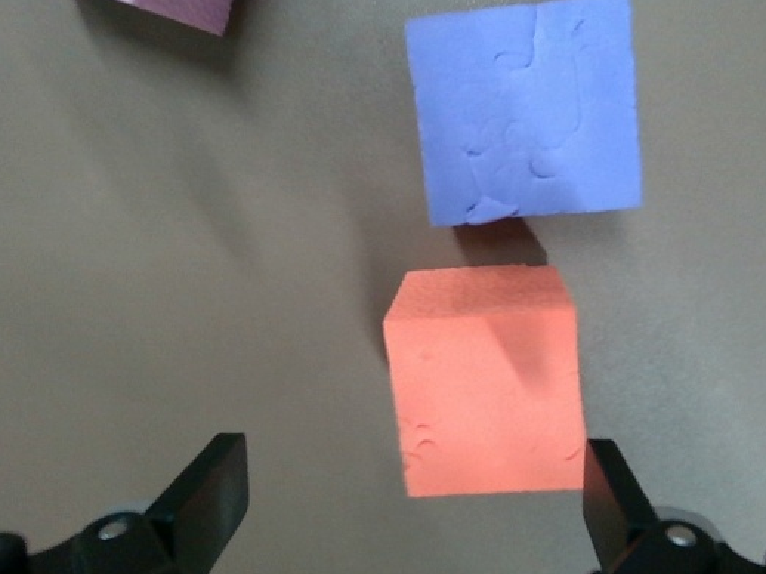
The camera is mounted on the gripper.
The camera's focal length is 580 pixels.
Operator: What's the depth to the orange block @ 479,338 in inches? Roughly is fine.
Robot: 7in
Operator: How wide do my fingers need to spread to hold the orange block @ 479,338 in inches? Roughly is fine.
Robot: 2in
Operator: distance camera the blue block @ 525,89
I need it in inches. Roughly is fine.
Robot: 6in
